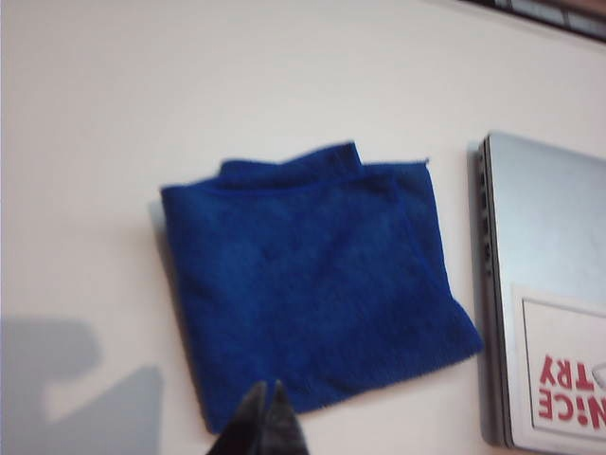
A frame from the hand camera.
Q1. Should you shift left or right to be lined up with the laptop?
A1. Right

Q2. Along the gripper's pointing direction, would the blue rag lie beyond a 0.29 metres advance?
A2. No

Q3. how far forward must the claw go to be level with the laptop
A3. 0.234 metres

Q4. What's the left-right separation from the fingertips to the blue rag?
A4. Right by 0.006 metres

